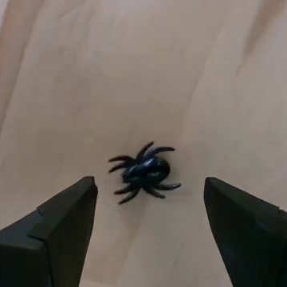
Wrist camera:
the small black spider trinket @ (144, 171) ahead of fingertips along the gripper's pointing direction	0.016 metres
